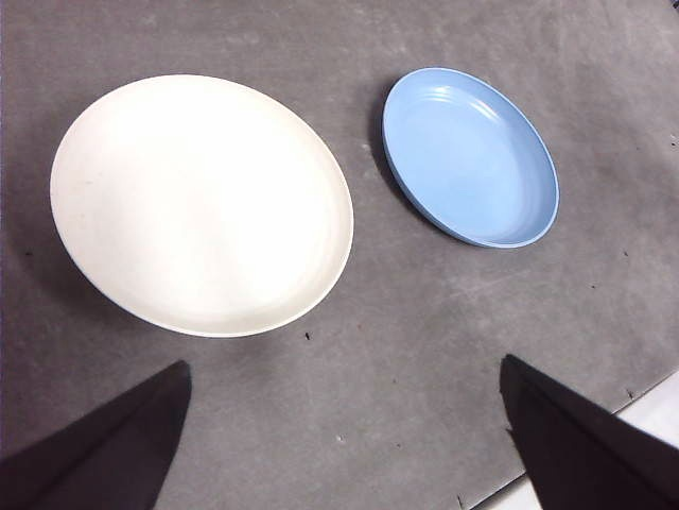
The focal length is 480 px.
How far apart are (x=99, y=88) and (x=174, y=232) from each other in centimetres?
12.8

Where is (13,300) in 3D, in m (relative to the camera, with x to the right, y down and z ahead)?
(-0.193, 0.026, 0.280)

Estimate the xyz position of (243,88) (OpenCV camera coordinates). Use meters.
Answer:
(-0.082, -0.131, 0.379)

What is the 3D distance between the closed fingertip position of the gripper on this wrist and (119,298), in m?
0.207

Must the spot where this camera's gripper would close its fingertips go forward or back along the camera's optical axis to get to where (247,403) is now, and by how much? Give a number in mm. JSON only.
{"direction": "forward", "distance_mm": 188}

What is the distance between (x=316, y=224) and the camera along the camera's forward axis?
0.372 metres

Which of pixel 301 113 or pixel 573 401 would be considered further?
pixel 301 113

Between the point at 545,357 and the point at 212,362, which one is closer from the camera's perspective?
the point at 212,362

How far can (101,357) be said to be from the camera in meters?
0.286

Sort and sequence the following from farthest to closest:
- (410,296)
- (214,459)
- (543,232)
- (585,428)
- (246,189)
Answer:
1. (543,232)
2. (410,296)
3. (246,189)
4. (214,459)
5. (585,428)

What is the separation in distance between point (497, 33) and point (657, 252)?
0.328 meters

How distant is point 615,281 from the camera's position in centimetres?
51.4

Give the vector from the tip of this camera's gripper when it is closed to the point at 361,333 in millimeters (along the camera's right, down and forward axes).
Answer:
(9, 29, 243)

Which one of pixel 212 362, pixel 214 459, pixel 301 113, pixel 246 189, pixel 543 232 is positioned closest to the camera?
pixel 214 459

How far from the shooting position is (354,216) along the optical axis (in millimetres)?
408

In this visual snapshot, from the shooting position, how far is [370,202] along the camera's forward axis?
1.377ft

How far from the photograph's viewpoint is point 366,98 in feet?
1.534

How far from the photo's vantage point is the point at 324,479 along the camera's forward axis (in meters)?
0.312

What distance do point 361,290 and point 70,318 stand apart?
199 mm

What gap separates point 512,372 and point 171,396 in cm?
7.9

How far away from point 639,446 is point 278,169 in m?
0.337

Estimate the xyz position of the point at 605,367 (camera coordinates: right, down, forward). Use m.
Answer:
(0.243, 0.105, 0.456)

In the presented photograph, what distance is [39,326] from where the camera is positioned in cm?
28.0

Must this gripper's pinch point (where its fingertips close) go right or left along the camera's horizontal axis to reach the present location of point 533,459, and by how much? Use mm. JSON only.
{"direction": "right", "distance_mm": 39}

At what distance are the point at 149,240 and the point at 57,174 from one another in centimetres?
6.4

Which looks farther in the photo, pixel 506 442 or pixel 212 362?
pixel 506 442

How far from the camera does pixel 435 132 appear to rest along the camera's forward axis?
48.2 cm
